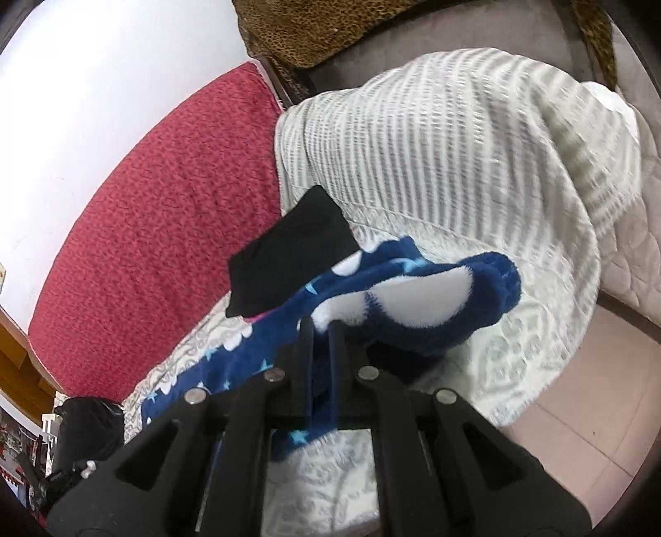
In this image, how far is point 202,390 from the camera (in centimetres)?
6.7

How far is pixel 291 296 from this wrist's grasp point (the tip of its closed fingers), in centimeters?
30.2

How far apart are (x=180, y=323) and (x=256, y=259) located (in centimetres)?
27.8

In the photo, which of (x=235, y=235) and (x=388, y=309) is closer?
(x=388, y=309)

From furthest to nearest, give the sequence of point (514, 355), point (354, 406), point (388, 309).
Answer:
1. point (514, 355)
2. point (388, 309)
3. point (354, 406)

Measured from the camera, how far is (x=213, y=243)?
53.8 cm

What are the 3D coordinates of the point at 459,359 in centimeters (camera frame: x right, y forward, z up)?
(13.1, 20.4, -8.9)

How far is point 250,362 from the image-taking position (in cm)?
39.8

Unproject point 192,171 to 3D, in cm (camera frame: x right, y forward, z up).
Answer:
(-28.7, 47.4, 20.9)

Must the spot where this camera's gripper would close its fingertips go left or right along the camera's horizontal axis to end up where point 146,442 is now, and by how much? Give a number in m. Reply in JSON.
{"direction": "left", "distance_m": 0.050}

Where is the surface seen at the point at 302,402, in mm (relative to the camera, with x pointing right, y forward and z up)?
(-6, 69, -42)

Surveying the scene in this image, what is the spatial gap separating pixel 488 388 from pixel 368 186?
32.2cm

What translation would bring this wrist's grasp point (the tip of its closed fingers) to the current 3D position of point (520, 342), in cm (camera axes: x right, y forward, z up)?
(18.8, 4.9, -3.7)

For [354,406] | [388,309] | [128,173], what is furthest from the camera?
[128,173]

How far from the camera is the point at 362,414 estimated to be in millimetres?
66

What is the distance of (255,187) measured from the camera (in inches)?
21.10

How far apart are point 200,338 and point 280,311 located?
303mm

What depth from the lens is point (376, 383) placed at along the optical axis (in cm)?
7.3

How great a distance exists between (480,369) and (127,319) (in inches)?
29.45

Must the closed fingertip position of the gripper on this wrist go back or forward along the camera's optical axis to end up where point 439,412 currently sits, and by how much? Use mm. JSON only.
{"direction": "back", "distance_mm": 71}

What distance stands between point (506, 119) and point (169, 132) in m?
0.61

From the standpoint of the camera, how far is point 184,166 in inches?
18.33

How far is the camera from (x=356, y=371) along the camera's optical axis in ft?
0.26

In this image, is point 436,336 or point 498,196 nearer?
point 436,336

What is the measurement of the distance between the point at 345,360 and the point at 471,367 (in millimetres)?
180

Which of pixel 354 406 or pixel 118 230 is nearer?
pixel 354 406

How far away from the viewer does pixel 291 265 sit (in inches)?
18.54
